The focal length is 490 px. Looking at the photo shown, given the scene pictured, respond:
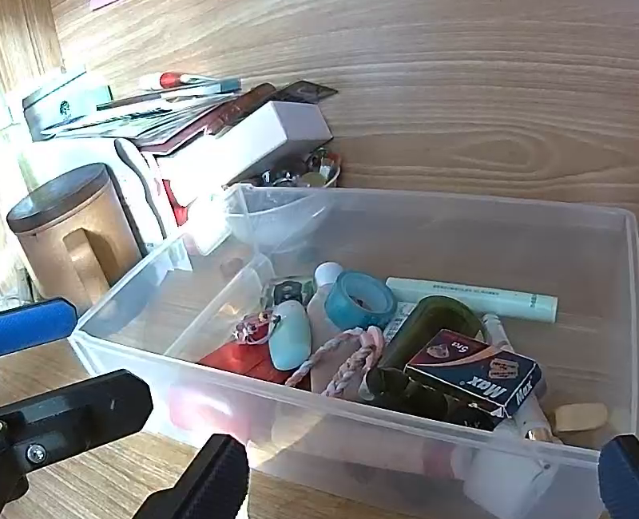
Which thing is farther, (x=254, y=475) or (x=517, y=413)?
(x=254, y=475)

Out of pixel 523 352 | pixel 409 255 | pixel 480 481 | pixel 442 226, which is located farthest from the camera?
pixel 409 255

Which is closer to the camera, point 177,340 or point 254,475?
point 254,475

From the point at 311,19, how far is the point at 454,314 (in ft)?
0.893

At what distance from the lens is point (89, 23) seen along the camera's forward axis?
474mm

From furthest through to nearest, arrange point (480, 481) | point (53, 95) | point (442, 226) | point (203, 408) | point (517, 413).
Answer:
1. point (53, 95)
2. point (442, 226)
3. point (203, 408)
4. point (517, 413)
5. point (480, 481)

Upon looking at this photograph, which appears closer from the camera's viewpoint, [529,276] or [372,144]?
[529,276]

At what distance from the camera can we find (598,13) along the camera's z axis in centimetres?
26.2

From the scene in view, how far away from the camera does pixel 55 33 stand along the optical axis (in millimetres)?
499

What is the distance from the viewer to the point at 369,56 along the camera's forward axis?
1.191 feet

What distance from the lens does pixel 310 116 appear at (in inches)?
15.42

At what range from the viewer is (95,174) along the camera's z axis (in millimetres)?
335

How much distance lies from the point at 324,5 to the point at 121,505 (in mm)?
368

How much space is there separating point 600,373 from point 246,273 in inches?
9.50

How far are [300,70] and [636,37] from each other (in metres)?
0.262

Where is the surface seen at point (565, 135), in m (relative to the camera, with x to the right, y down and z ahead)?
(0.174, -0.095, 0.319)

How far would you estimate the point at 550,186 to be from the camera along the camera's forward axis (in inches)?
13.56

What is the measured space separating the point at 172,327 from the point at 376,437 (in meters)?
0.178

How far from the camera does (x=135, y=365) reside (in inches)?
8.28

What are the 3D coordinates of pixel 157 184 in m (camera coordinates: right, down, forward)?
(-0.131, -0.062, 0.380)

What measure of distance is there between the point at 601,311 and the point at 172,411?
0.794 feet

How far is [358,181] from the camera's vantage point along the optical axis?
425 millimetres

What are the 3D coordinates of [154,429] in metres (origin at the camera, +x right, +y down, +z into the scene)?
(-0.099, 0.094, 0.262)
